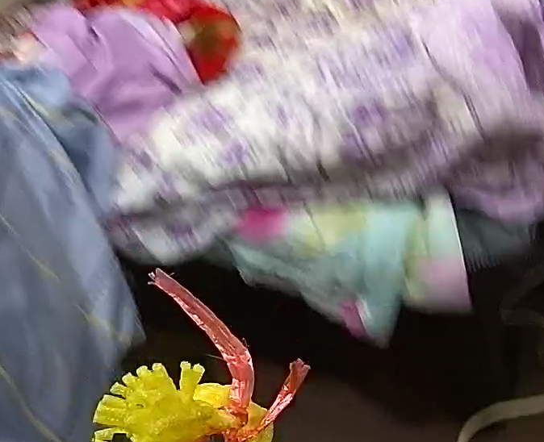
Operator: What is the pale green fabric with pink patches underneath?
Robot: It is under the white fabric with the purple floral pattern.
Operator: distance from camera to point (x=501, y=239)? Round it.
Robot: 40cm.
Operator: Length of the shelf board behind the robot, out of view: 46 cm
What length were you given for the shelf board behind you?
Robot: The shelf board is given as 46 cm long.
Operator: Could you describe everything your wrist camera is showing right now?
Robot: A blurry heap of fabric fills the upper part of the view, including a white piece with purple flowers, plain purple cloth, some red and a pale green piece with pink patches. Blue-grey cloth with thin yellowish lines hangs on the left, and the area below the heap is dark. At the bottom is a bright yellow frilled item with a pinkish-red ribbon-like strip tied around it.
Operator: Guess how far the yellow frilled wrapper at (x=168, y=422) is from the lens. Round it.
Robot: 11cm.
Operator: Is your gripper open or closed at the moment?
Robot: I can't tell, because no gripper fingers are clearly visible in this photo.
